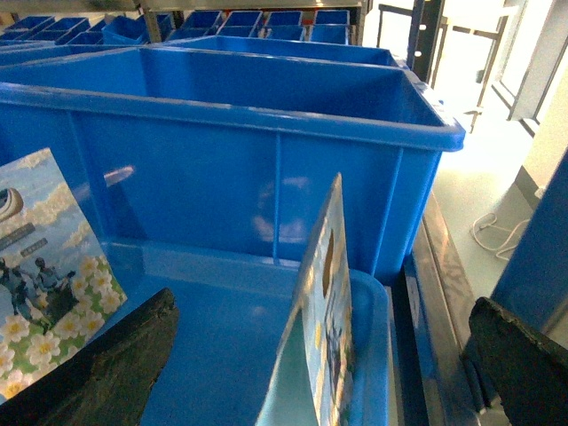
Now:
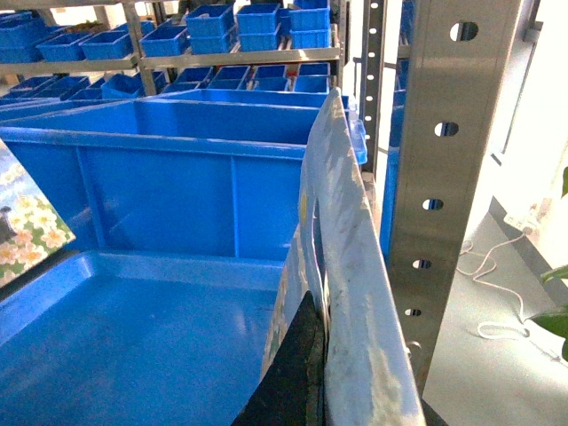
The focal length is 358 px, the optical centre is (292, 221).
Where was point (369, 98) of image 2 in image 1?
[418, 53]
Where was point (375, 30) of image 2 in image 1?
out of view
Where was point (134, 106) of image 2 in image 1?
[141, 54]
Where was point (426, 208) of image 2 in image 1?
out of view
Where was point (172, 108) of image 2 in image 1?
[185, 58]
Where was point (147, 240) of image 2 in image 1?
[161, 229]
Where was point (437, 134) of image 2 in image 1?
out of view
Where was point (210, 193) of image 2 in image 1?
[243, 177]
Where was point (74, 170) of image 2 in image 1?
[68, 140]
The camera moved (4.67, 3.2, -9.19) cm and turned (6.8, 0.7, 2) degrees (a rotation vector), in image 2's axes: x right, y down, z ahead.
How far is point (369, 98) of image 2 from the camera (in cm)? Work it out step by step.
Same point in image 1: (418, 53)
Lens distortion: small
Without the rotation = (418, 53) rotated by (-6.8, -0.7, -2) degrees = (402, 99)
Parallax in x = 402 - 369 = 33 px
Pixels from centre = 402 - 292 = 110 px
Depth = (focal length * move right - pixels from centre * move ahead) / parallax = (358 * 4.67 - 110 * (-9.19)) / 33 = (1671.86 - (-1010.9)) / 33 = 2682.76 / 33 = 81.3 cm
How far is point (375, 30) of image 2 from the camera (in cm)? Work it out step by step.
Same point in image 1: out of view, so can't triangulate
Estimated depth ~ 75.8 cm
